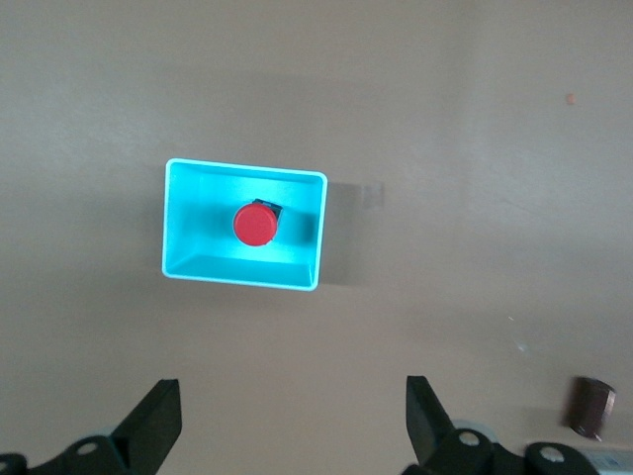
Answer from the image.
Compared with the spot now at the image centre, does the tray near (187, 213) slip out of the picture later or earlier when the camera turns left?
Later.
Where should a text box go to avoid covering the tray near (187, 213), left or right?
Right.
